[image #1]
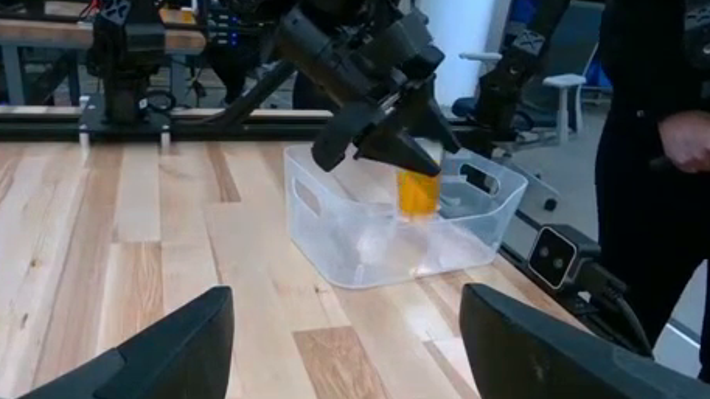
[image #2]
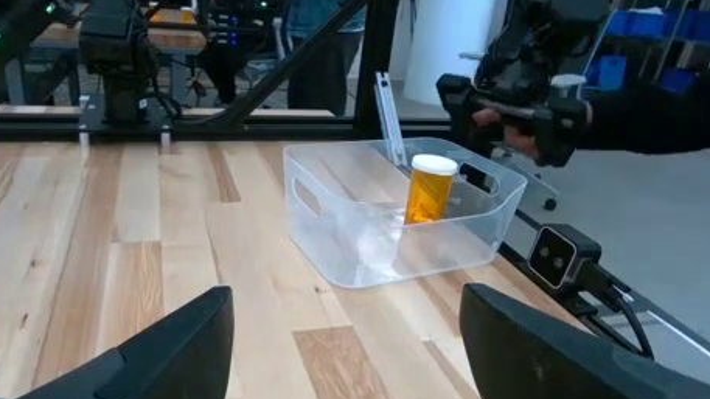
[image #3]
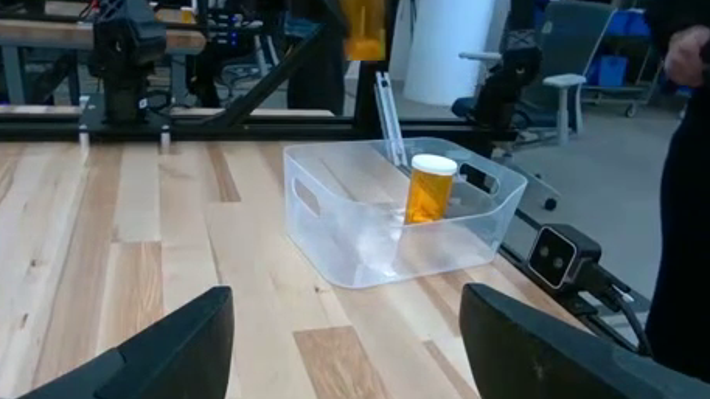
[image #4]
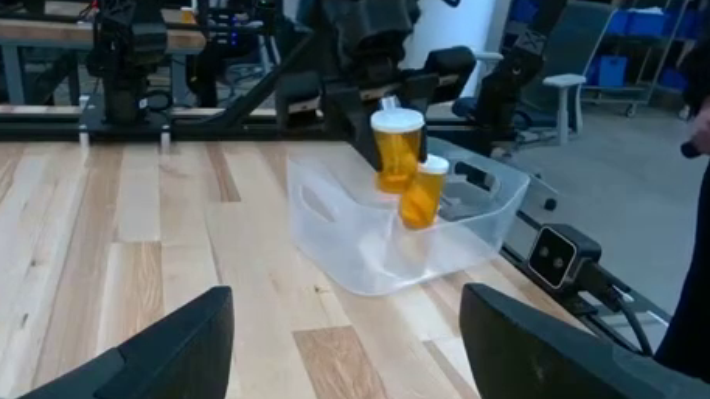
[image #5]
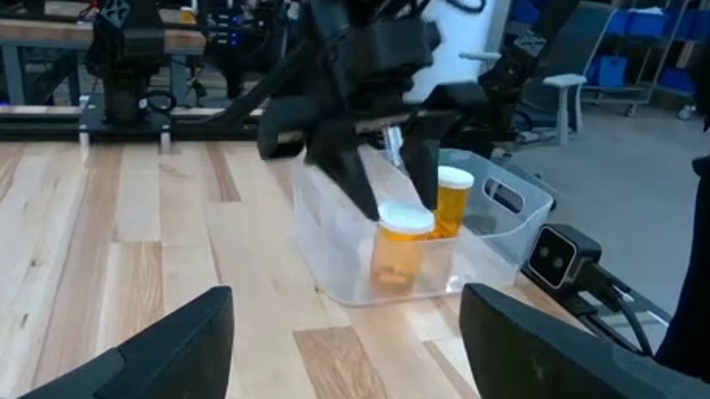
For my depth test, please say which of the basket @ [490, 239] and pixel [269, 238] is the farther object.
Pixel [269, 238] sits farther back.
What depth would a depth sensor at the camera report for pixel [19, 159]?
That's 0.580 meters.
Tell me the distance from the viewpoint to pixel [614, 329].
0.409 meters or so.
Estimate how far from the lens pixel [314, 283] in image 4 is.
About 0.423 meters from the camera.
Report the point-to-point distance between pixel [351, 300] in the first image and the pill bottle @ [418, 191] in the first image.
That's roughly 0.135 meters.
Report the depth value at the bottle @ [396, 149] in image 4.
Around 0.445 meters.
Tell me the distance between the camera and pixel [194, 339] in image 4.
The depth is 0.078 meters.
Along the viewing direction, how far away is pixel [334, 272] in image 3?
The camera is 0.417 meters from pixel [334, 272] in image 3.
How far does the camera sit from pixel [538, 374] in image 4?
Roughly 0.078 meters.
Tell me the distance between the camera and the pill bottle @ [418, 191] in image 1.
I'd say 0.488 meters.
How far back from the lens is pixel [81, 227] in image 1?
The camera is 0.454 meters from pixel [81, 227] in image 1.
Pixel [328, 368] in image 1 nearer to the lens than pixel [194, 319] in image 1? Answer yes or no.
no
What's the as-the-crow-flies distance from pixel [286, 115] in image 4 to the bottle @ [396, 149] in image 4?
Looks like 0.108 meters.
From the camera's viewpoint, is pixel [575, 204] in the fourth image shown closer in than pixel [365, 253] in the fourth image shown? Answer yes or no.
no
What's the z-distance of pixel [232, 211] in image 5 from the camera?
Around 0.525 meters.
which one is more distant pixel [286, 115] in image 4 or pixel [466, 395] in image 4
It's pixel [286, 115] in image 4.
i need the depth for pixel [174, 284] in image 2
It's about 0.392 meters away.
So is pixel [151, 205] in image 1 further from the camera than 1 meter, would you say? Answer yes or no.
no
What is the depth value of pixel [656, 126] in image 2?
I'd estimate 0.582 meters.
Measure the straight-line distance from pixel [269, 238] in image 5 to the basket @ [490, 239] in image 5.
roughly 0.203 meters
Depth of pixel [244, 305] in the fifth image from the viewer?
Pixel [244, 305] in the fifth image sits about 0.382 meters away.
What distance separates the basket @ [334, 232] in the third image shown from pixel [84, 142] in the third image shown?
0.439 meters
